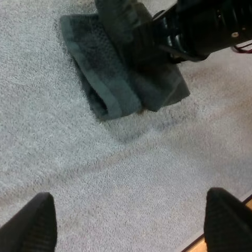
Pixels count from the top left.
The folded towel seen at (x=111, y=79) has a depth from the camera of 38.6 cm.
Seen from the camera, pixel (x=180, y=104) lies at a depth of 45.3 cm.
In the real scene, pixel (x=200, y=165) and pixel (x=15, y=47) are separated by 27.7 cm, point to point.
